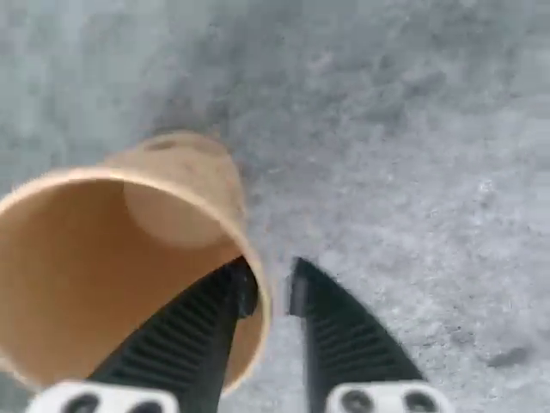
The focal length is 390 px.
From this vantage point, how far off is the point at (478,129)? 169 mm
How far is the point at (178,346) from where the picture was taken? 90 mm
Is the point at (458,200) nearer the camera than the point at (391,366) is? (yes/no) no
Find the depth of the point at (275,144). 168 mm
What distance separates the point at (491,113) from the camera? 166 mm
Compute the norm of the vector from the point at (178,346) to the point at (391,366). 48 mm
